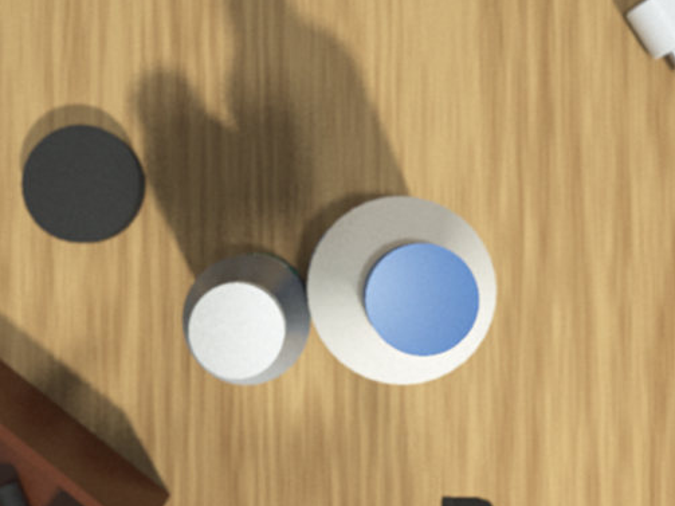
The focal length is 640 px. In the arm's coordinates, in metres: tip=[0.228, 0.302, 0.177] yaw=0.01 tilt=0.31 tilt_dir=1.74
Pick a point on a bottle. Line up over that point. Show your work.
Bottle: at (247, 318)
Spot straight below the gripper: (265, 373)
Gap right in the picture ≈ -0.005 m
Gap up in the picture ≈ 0.022 m
Picture right, in the arm's axes = (cos(yaw), sin(yaw)) = (cos(0.01), sin(0.01)) = (1.000, 0.010)
Picture up, in the arm's axes = (-sin(yaw), cos(yaw)) = (-0.010, 1.000)
Move = gap right × picture right + gap up × picture up = -0.005 × (1.000, 0.010) + 0.022 × (-0.010, 1.000) = (-0.005, 0.022) m
Target = tip + move = (0.228, 0.302) + (-0.005, 0.022) = (0.223, 0.324) m
Distance to move = √((-0.005)² + 0.022²) = 0.023 m
Lined up before the move (within 0.02 m)? 0.023 ≥ 0.02, so no
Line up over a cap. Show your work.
Cap: at (83, 184)
Spot straight below the gripper: (265, 373)
Gap right in the picture ≈ -0.090 m
Gap up in the picture ≈ 0.072 m
Picture right, in the arm's axes = (cos(yaw), sin(yaw)) = (cos(0.01), sin(0.01)) = (1.000, 0.010)
Picture up, in the arm's axes = (-sin(yaw), cos(yaw)) = (-0.010, 1.000)
Move = gap right × picture right + gap up × picture up = -0.090 × (1.000, 0.010) + 0.072 × (-0.010, 1.000) = (-0.091, 0.071) m
Target = tip + move = (0.228, 0.302) + (-0.091, 0.071) = (0.137, 0.373) m
Distance to move = √((-0.091)² + 0.071²) = 0.115 m
Lined up before the move (within 0.02 m)? 0.115 ≥ 0.02, so no
